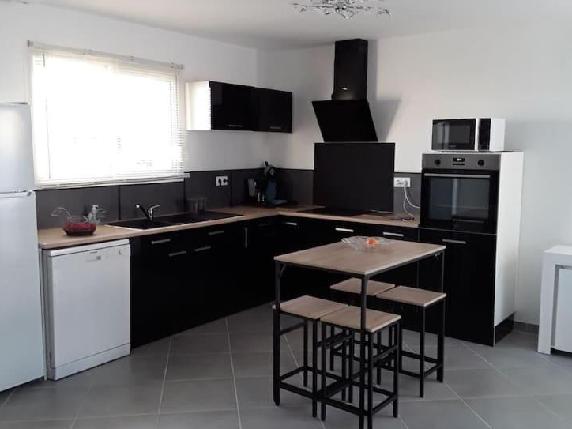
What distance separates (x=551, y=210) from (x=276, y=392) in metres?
2.75

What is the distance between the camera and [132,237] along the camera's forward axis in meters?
4.03

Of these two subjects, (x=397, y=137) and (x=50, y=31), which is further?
(x=397, y=137)

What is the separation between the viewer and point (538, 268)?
4716mm

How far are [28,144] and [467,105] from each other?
11.6 ft

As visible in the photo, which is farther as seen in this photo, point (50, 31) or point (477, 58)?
point (477, 58)

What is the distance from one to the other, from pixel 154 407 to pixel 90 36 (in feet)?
9.20

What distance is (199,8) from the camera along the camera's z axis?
13.4 feet

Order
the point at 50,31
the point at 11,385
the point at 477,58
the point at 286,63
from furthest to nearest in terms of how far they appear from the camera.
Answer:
the point at 286,63 > the point at 477,58 > the point at 50,31 > the point at 11,385

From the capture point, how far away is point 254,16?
4.35 m

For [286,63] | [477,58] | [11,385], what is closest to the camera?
[11,385]

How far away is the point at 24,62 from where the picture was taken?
3.89 m

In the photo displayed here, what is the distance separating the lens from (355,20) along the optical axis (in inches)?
175

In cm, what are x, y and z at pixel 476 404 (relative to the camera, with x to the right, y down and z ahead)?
(114, 114, 341)

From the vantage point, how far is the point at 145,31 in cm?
473

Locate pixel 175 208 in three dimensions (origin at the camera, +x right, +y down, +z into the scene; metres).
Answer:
(-1.01, -0.06, 5.12)

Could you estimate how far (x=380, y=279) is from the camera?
16.0ft

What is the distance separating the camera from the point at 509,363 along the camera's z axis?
4070mm

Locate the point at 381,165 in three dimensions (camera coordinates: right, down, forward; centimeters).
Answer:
(88, -46, 527)

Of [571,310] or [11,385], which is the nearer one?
[11,385]

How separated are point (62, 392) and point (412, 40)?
405cm

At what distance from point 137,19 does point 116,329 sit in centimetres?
243

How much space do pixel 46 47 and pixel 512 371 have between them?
4005mm
